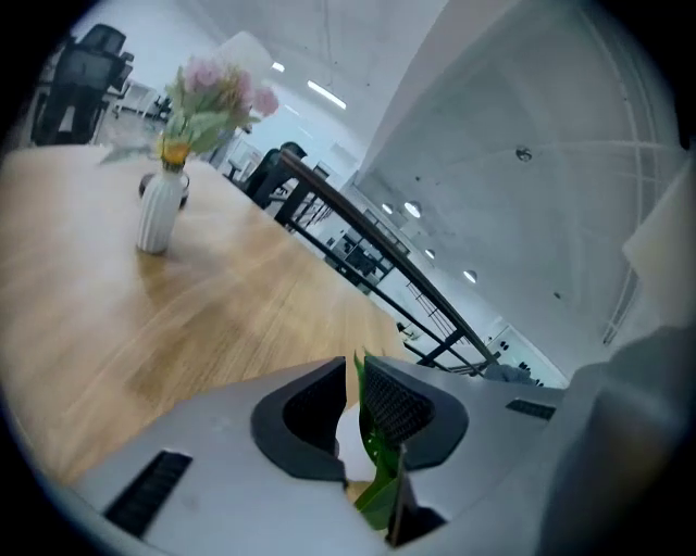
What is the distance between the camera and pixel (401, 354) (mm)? Around 555 mm.
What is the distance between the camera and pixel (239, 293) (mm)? Around 262 mm.
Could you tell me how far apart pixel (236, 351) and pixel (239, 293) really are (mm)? Around 113 mm.
